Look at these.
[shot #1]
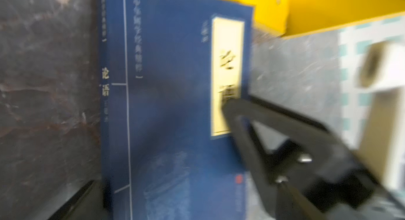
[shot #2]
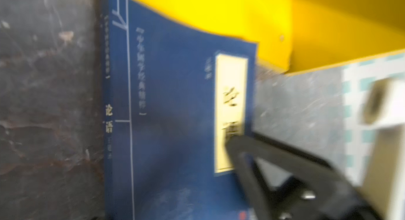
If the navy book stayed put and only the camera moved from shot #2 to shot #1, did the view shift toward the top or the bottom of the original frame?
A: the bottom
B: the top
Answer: A
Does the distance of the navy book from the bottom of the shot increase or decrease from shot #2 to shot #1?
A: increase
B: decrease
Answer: A
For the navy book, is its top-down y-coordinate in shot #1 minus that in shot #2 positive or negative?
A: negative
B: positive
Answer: A
